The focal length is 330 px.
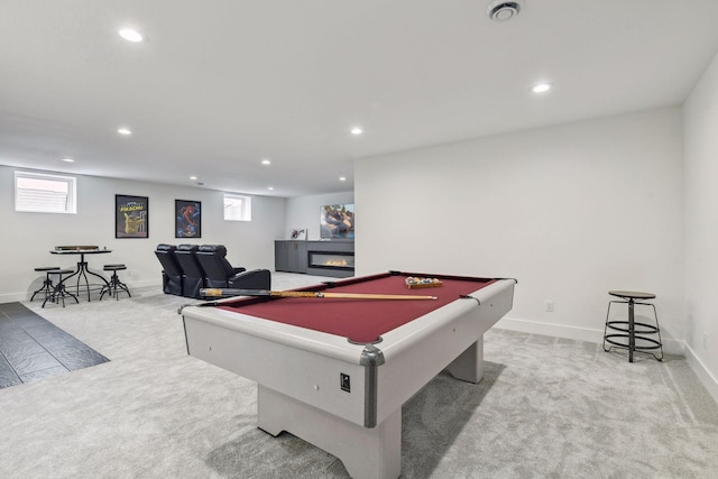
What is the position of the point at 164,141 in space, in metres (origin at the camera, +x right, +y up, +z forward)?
(-2.50, 1.25, 4.29)

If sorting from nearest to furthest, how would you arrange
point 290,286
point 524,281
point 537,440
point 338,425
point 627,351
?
1. point 338,425
2. point 537,440
3. point 627,351
4. point 524,281
5. point 290,286

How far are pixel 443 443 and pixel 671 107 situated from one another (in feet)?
12.1

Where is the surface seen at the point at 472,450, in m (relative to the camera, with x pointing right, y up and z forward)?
(0.60, -1.10, 1.75)

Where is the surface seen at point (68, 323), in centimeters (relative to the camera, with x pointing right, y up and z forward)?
(-366, -106, 422)

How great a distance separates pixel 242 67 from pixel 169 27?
0.55 m

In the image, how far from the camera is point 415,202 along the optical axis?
15.5 feet

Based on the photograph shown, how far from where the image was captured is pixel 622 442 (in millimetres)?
1816

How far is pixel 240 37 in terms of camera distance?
2.04 meters

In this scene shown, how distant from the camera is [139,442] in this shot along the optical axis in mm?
1826

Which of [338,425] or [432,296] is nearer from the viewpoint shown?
[338,425]

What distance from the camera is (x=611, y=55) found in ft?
7.39

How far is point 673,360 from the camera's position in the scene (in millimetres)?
2990

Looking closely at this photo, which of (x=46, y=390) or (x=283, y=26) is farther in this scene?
(x=46, y=390)

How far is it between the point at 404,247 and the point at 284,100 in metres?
2.64

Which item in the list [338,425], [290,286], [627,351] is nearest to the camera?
[338,425]

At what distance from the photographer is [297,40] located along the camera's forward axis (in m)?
2.09

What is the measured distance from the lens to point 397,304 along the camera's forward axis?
1.95 m

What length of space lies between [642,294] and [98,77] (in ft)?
16.0

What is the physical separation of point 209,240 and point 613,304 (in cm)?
840

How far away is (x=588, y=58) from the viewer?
7.54ft

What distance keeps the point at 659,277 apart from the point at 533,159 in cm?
168

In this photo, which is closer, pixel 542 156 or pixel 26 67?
pixel 26 67
